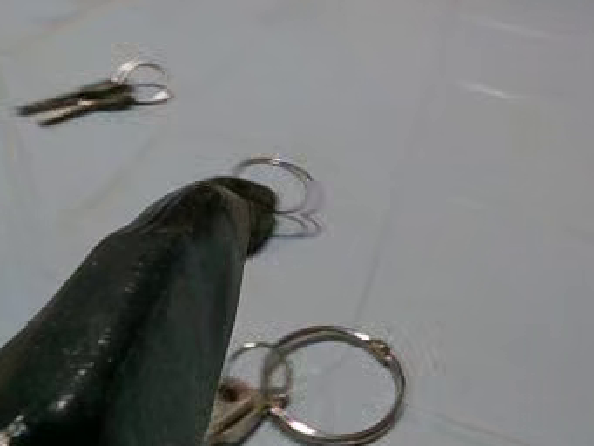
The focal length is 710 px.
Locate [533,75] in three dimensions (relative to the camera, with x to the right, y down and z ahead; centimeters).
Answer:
(14.2, -8.8, 40.6)

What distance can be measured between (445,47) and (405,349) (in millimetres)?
264

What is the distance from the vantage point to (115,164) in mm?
303

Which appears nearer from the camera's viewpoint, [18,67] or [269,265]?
[269,265]

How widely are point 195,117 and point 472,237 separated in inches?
5.70

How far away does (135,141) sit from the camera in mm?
318

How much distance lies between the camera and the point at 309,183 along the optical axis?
0.298 meters

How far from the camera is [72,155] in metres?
0.307

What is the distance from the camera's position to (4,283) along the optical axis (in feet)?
0.805

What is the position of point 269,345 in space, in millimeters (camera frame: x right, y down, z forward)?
(-8, 37, 223)

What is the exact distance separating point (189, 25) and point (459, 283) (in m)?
0.264

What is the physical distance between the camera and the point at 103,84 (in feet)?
1.173

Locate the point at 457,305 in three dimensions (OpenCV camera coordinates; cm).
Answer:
(5.5, 2.8, 24.1)

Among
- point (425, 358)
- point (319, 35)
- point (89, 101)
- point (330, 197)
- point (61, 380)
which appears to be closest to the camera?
point (61, 380)

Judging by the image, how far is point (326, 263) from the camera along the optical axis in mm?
257

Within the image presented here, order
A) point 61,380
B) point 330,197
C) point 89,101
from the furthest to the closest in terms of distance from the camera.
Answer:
point 89,101 > point 330,197 > point 61,380

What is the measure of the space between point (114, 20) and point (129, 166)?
16.8 cm

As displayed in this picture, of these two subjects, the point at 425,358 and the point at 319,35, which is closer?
the point at 425,358

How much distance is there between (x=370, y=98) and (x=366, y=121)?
26 mm

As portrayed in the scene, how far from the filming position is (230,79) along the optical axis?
1.233ft

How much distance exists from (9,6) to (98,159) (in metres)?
0.194

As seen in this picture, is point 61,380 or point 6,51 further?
point 6,51

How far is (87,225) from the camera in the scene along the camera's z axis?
0.884 feet
